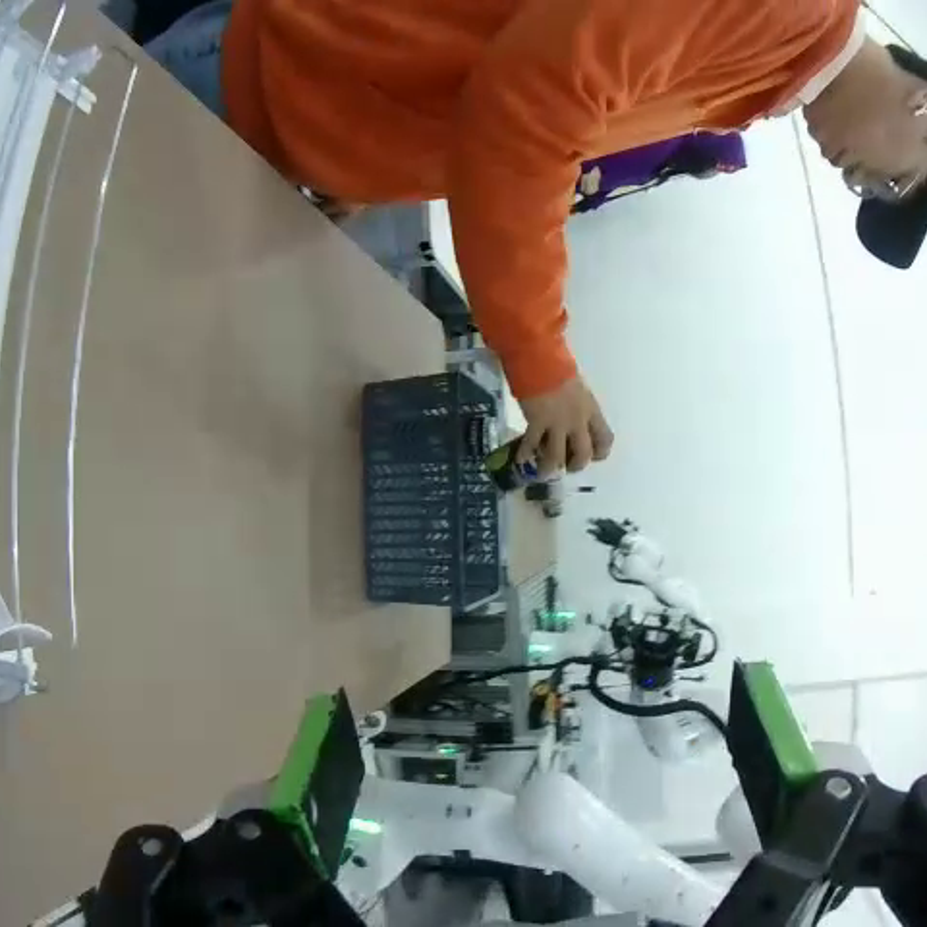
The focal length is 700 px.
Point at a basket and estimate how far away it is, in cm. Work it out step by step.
Location: (429, 493)
Endpoints: (427, 378), (433, 604)
Apparent size = √((433 - 427)² + (604 - 378)²) = 226 px
Physical size ≈ 27.7 cm
Depth = focal length · physical size / apparent size = 700 · 27.7 / 226 = 85.8 cm
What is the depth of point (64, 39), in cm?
31.4
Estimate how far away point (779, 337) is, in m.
4.193
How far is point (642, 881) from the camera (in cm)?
82.0
